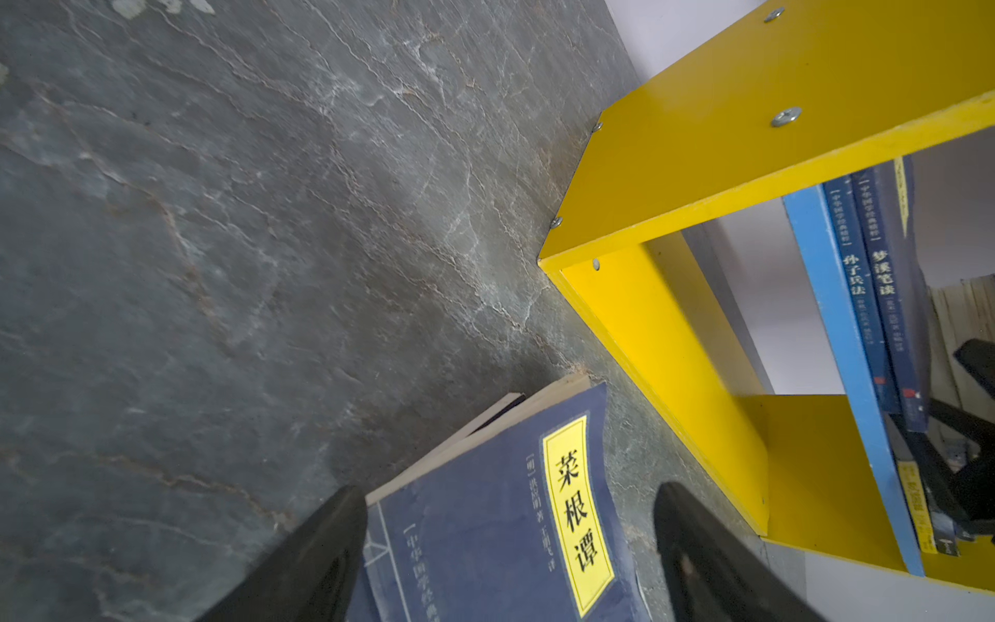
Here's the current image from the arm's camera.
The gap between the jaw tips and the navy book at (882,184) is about 21 cm.
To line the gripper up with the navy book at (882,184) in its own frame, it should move 18 cm to the right and 6 cm up.
